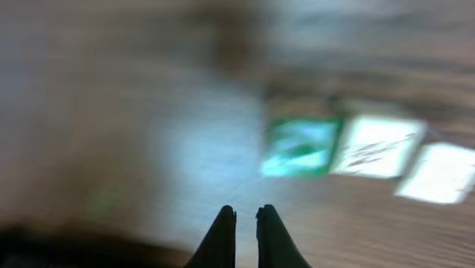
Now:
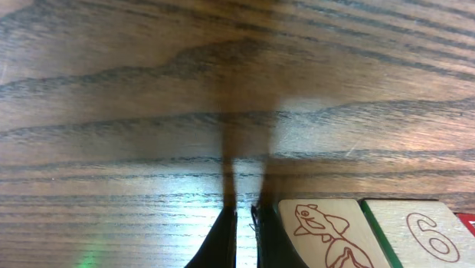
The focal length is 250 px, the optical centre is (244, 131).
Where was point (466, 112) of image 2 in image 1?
[399, 28]
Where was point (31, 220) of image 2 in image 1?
[103, 93]
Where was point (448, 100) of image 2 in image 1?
[387, 17]
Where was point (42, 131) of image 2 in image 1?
[137, 14]
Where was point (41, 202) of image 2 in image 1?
[115, 75]
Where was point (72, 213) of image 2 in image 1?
[133, 88]
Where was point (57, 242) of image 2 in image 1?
[113, 118]
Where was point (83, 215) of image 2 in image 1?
[140, 91]
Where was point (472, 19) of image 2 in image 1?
out of view
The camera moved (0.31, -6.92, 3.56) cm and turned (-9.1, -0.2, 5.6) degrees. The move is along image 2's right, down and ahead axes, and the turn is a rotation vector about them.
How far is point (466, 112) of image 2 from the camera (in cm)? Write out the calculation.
In image 1: (399, 28)
Lens distortion: small
Without the rotation = (399, 28) rotated by (9.1, 0.2, -5.6) degrees = (400, -39)
Disparity in y = -39 - 112 = -151 px
Pixels from centre = -39 - 131 = -170 px
Depth = (focal length · move down - pixels from centre · move ahead) / disparity = (250 · (-6.92) - (-170) · 3.56) / (-151) = (-1730 - (-605.2)) / (-151) = -1124.8 / (-151) = 7.4 cm
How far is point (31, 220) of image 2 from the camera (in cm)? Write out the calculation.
In image 1: (103, 93)
Lens distortion: small
Without the rotation = (103, 93) rotated by (9.1, 0.2, -5.6) degrees = (94, 66)
Disparity in y = 66 - 220 = -154 px
Pixels from centre = 66 - 131 = -65 px
Depth = (focal length · move down - pixels from centre · move ahead) / disparity = (250 · (-6.92) - (-65) · 3.56) / (-154) = (-1730 - (-231.4)) / (-154) = -1498.6 / (-154) = 9.7 cm
